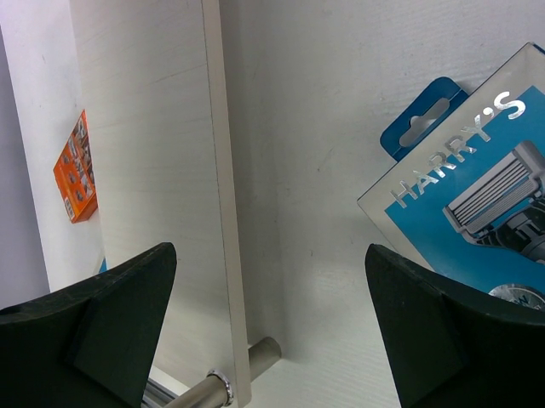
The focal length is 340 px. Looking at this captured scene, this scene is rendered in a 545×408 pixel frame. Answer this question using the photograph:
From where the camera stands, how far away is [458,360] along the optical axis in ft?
0.24

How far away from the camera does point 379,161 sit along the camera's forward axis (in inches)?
8.89

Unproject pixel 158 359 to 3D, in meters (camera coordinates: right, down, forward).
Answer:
(-0.111, 0.157, 0.331)

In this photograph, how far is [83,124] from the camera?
44.4 cm

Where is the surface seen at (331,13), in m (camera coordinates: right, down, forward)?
(0.042, -0.131, 0.230)

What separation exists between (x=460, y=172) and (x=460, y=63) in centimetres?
6.7

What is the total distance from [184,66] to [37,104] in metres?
0.53

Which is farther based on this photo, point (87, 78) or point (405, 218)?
point (87, 78)

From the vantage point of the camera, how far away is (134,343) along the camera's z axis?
0.10m

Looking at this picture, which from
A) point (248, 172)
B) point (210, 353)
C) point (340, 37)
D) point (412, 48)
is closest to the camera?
point (412, 48)

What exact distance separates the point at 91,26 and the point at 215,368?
0.33m

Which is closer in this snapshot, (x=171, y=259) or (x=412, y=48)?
(x=171, y=259)

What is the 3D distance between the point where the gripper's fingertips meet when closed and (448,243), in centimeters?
10.0

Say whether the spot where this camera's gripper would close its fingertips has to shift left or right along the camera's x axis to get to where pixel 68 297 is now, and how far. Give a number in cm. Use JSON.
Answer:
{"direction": "left", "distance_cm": 4.8}

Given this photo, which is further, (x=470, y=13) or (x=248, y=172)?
(x=248, y=172)

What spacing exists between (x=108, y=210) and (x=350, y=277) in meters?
0.25

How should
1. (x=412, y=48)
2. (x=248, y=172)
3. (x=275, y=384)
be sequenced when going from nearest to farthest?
(x=412, y=48) < (x=248, y=172) < (x=275, y=384)

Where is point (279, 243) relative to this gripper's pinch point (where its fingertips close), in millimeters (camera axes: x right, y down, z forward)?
(11, 17, 143)

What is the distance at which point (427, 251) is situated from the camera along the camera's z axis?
0.599 ft

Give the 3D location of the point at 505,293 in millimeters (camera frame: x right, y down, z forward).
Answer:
(115, 45, 162)

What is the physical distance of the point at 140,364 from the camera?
111 millimetres

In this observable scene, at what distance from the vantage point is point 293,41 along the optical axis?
25.3 centimetres

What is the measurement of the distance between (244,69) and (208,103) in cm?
7.6

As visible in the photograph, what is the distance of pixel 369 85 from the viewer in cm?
22.2

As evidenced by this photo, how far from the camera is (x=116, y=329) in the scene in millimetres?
94

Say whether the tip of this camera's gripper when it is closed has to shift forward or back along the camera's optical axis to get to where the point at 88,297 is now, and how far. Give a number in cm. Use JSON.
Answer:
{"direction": "back", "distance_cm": 6.6}

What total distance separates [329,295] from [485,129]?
165mm
